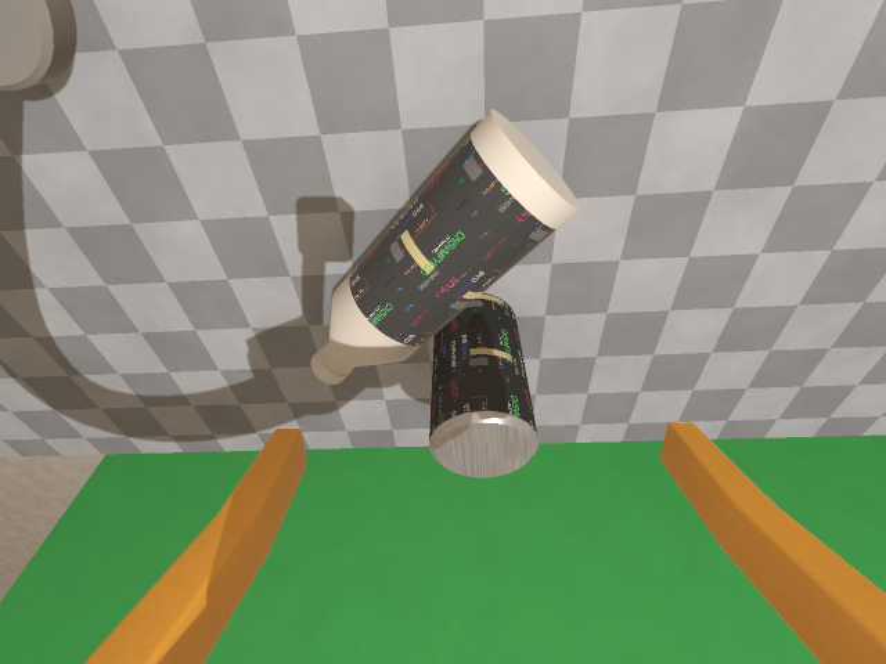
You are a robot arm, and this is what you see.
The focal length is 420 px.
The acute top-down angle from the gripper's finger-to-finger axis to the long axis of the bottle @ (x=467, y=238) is 48°.
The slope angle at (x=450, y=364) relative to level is 90°.
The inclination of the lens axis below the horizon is 49°.
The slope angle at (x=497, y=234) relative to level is 1°.
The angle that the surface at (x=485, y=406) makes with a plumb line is 2°.
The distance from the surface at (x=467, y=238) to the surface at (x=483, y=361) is 3.2 inches.
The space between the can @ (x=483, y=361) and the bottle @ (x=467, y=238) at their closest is 0.3 inches.
